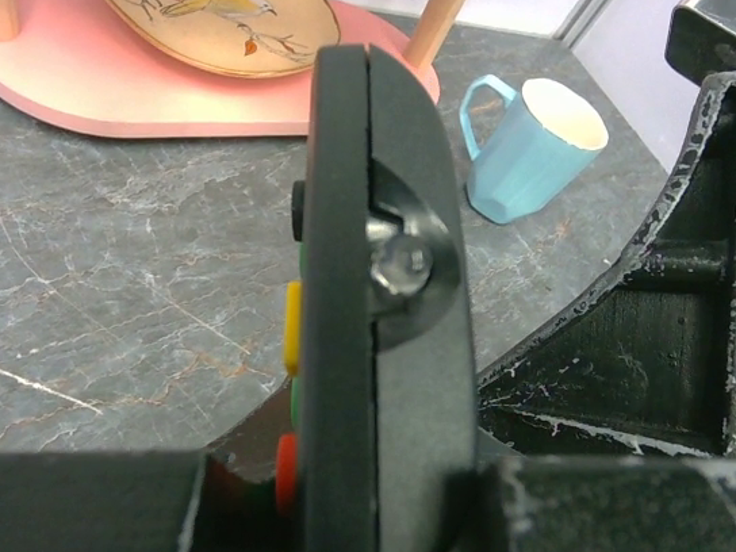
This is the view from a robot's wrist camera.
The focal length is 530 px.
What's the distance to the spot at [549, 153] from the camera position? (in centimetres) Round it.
That's 41cm.
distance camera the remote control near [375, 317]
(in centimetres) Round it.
Close to 5cm.
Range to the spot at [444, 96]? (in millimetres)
Somewhere near 590mm.
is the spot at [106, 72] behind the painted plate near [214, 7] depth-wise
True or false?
False.
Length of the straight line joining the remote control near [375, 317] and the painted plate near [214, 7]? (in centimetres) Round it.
That's roughly 48cm.
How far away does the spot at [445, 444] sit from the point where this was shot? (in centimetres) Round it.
Roughly 5cm.
